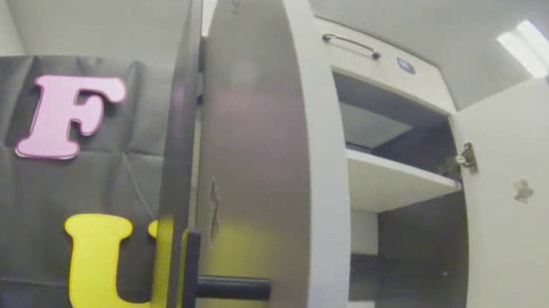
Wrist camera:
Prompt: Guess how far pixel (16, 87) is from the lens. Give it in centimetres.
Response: ~85.8 centimetres

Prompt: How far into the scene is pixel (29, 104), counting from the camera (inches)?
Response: ~33.5 inches

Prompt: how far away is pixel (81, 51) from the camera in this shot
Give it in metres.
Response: ~2.547 metres

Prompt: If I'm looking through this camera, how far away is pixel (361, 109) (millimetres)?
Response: ~728 millimetres

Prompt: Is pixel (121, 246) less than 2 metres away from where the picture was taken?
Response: yes

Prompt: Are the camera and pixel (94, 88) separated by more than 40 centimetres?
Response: yes

